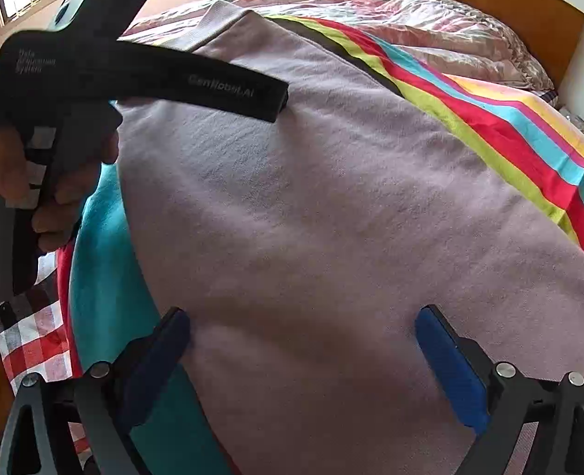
Question: Estimate the camera's range to the mauve fabric at (324,227). Give it in mm. Number only.
Answer: 130

